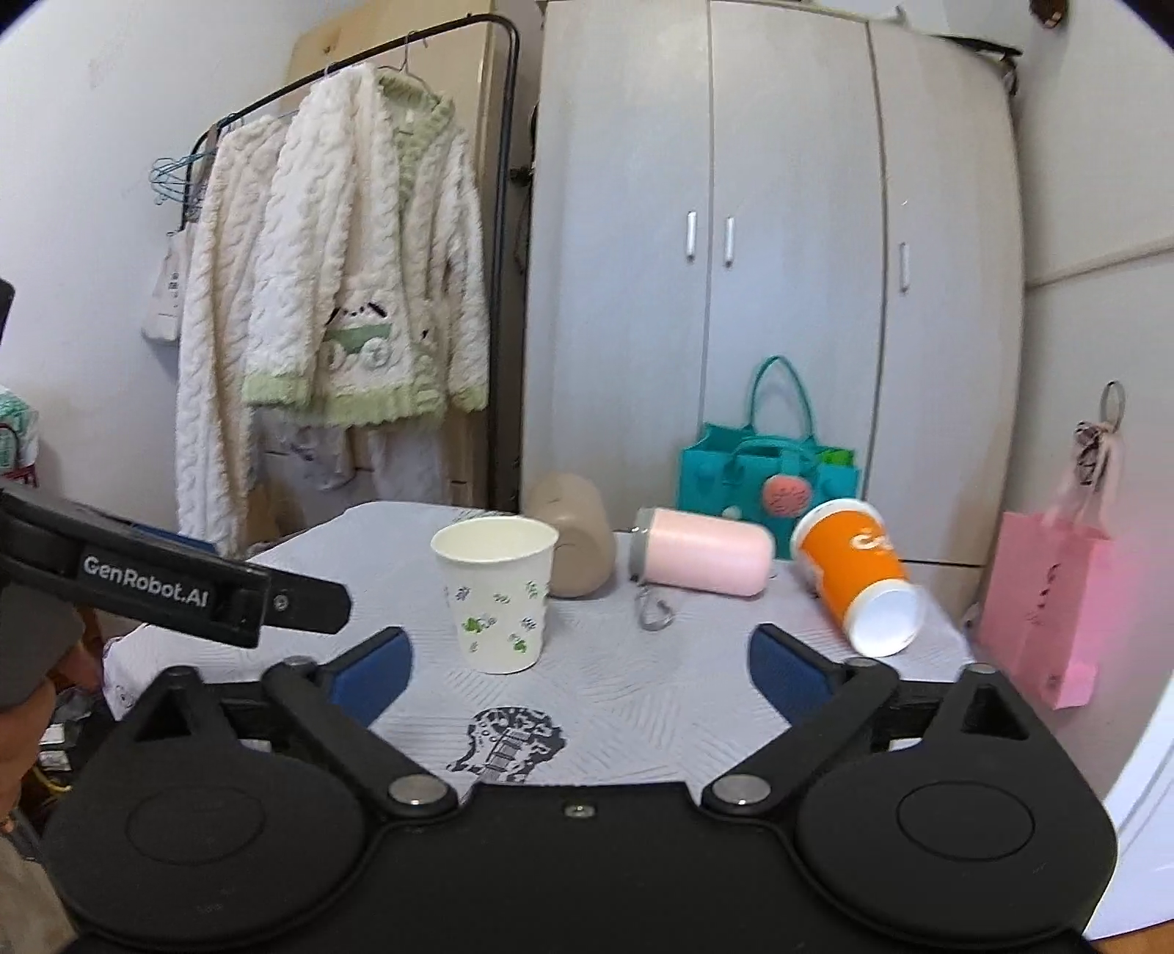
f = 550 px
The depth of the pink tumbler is 41.9 centimeters.
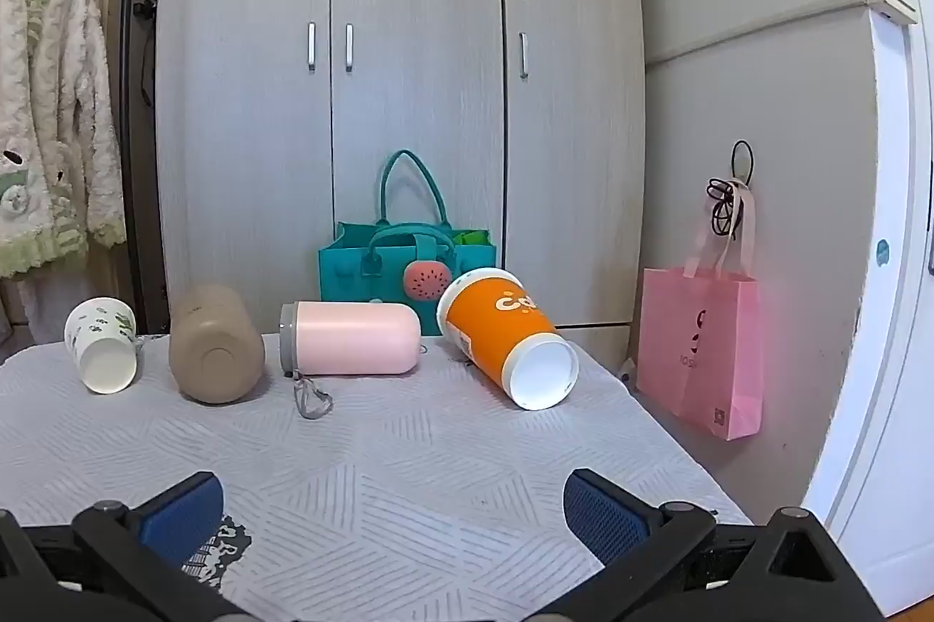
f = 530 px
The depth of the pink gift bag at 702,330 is 80.2 centimeters.
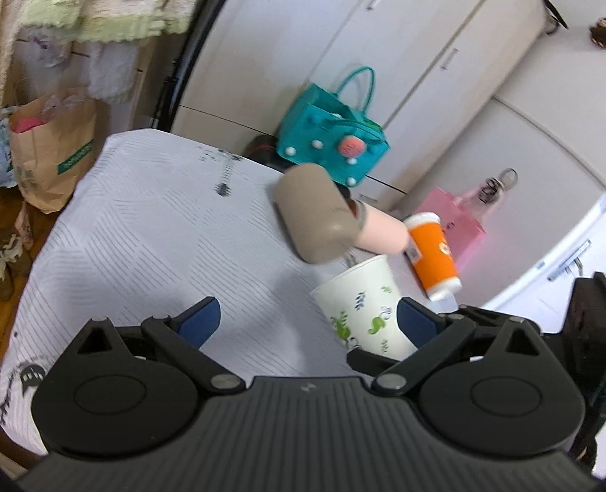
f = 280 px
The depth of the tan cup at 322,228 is 28.6 centimeters.
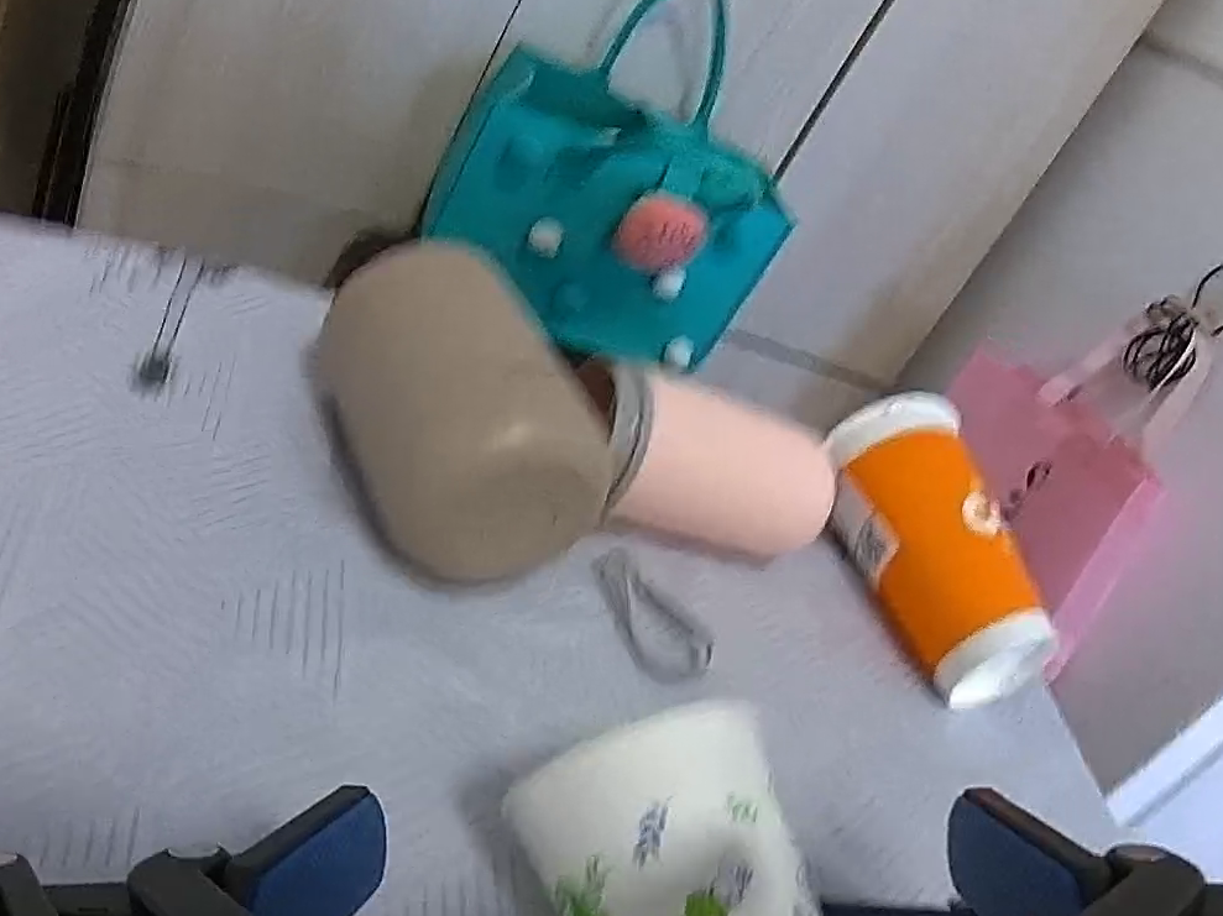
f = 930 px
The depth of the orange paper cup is 40.4 centimeters.
